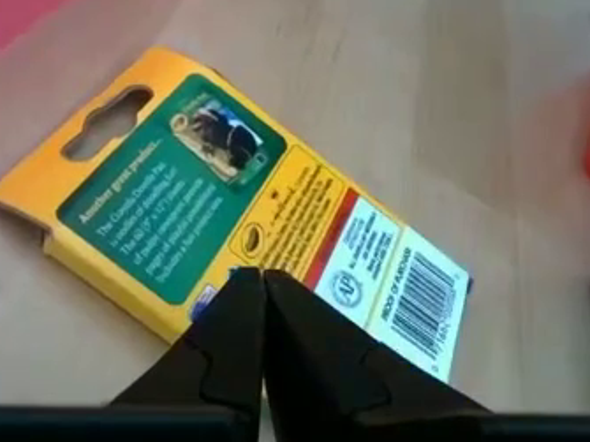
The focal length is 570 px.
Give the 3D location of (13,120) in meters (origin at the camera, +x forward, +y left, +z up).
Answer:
(0.132, 0.070, 0.025)

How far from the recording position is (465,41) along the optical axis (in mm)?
273

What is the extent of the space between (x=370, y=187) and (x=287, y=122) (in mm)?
34

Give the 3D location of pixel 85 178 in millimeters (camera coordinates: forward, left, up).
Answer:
(126, 48, 10)

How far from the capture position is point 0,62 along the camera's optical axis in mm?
138

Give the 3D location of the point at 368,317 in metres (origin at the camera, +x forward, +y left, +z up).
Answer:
(0.150, -0.018, -0.024)

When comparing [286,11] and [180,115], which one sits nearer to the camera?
[180,115]

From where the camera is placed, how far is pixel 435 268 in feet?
0.56

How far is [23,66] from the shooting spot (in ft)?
0.46

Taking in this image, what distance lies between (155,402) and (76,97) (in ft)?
0.36

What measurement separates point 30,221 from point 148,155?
33 mm

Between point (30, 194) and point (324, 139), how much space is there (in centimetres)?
9.9

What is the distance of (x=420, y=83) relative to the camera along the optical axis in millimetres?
235

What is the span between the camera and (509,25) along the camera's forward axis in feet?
1.00

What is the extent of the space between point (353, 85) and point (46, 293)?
136 mm

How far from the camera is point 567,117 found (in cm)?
28.7

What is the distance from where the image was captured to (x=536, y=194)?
0.782ft

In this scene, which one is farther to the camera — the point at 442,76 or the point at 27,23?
the point at 442,76

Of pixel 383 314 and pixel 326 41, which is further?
pixel 326 41

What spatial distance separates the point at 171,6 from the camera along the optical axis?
0.18 m

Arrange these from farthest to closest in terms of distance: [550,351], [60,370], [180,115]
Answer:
[550,351]
[180,115]
[60,370]

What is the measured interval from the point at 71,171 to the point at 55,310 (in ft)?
0.11

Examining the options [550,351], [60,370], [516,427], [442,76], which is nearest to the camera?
[516,427]
